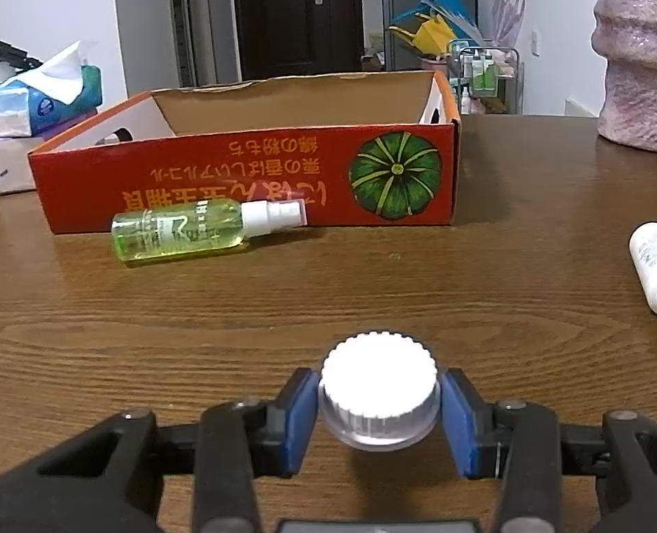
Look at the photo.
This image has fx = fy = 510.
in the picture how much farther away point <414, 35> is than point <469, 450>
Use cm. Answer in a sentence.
The gap is 243.7 cm.
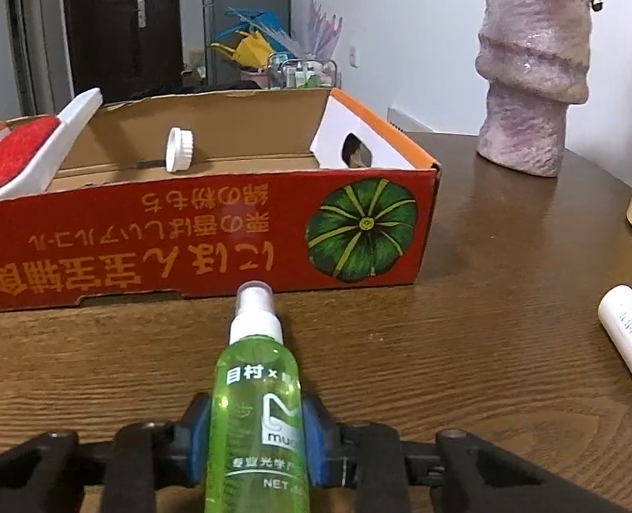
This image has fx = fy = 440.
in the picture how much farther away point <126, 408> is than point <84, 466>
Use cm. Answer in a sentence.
The gap is 8.6 cm.
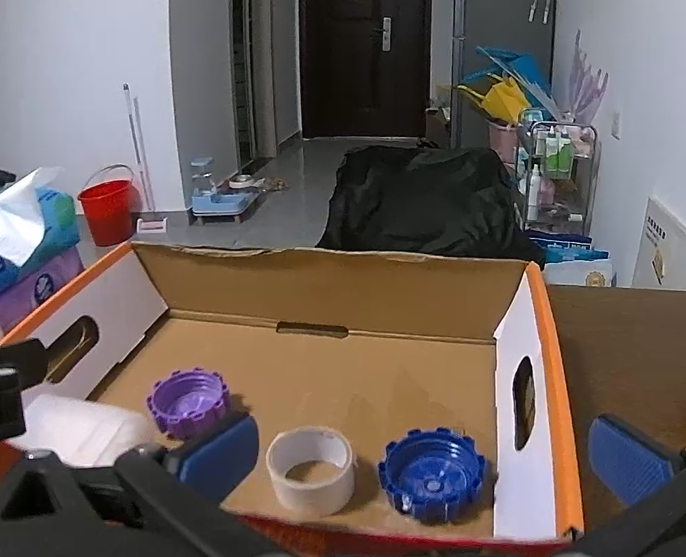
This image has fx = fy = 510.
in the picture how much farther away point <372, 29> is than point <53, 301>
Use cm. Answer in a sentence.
The gap is 387.0 cm.
